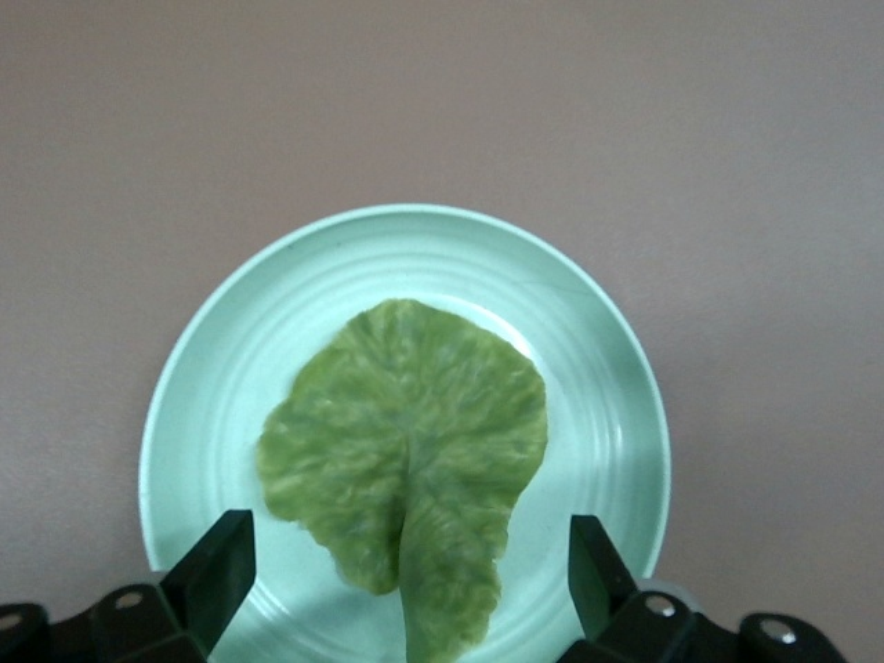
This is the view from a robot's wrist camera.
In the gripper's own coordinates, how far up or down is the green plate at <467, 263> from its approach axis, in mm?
88 millimeters up
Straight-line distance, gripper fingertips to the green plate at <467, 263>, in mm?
~115 millimeters
